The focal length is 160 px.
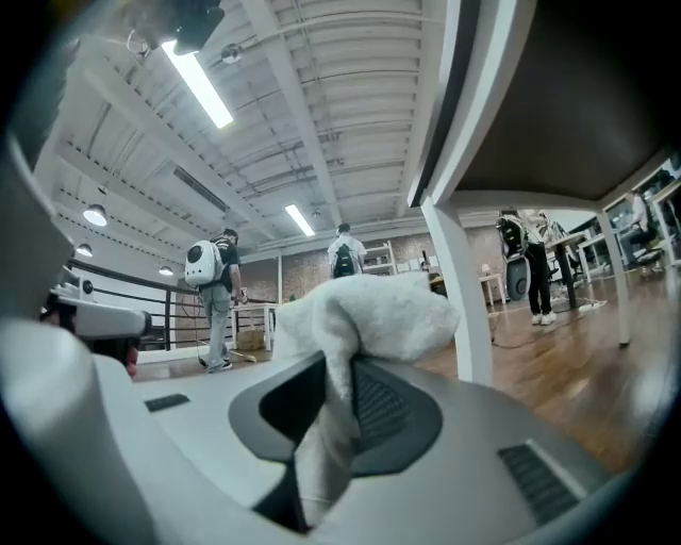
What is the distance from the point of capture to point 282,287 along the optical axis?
14.991ft

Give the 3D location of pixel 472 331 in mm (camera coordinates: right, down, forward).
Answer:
(240, 111, 236)

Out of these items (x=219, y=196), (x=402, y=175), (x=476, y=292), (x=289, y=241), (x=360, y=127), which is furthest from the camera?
(x=289, y=241)

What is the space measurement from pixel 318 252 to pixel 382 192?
2.409 metres

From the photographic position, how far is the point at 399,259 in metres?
4.372

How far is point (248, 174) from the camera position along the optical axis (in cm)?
251.4

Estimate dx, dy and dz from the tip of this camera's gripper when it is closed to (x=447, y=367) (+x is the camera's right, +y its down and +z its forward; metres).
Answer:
(0.789, 0.667, 0.855)

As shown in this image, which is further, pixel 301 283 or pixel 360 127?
pixel 301 283

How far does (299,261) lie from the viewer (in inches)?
185.00

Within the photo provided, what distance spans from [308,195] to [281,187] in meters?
0.620

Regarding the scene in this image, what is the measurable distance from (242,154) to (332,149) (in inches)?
60.83

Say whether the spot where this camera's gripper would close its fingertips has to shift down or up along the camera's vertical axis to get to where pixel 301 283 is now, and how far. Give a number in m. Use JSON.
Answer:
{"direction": "down", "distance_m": 0.320}

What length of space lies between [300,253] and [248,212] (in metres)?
1.907

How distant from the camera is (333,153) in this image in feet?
8.016

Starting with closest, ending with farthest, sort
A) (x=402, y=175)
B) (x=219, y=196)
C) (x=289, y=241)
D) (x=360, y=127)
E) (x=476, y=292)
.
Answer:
1. (x=476, y=292)
2. (x=360, y=127)
3. (x=219, y=196)
4. (x=402, y=175)
5. (x=289, y=241)

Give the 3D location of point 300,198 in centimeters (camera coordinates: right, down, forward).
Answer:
(-95.3, -166.7, 346.9)

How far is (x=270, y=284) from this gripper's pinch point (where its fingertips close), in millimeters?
4959

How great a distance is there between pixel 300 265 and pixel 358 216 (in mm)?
2199

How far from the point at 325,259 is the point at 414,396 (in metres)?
4.583

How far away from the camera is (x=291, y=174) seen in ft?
8.978

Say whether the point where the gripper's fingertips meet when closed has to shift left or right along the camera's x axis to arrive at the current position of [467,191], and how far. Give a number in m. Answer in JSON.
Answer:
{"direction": "right", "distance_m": 0.320}

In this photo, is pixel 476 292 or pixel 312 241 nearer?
pixel 476 292

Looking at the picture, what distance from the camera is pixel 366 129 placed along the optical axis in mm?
2039

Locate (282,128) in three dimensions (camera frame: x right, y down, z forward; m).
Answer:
(-0.882, -2.119, 1.847)

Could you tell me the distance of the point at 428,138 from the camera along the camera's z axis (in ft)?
0.706

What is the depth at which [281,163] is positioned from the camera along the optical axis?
2.471 meters

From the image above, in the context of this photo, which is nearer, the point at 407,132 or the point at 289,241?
the point at 407,132
